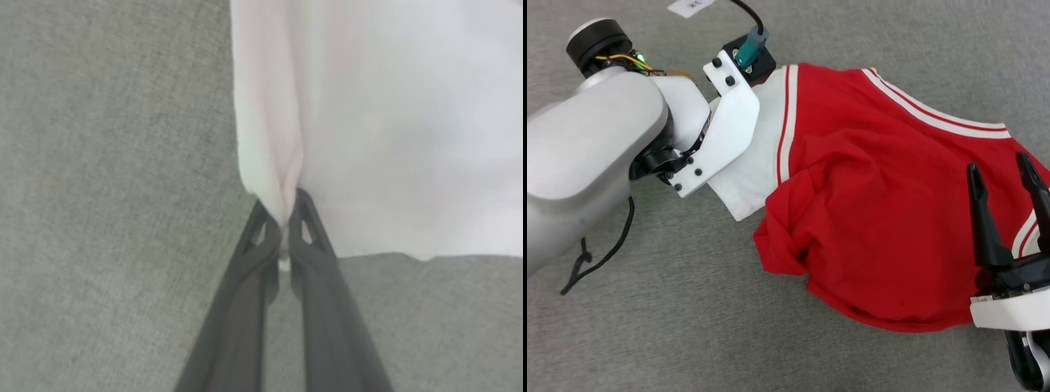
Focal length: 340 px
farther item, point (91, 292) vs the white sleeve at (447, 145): Point (91, 292)
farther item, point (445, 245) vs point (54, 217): Point (54, 217)
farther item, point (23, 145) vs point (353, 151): Point (23, 145)
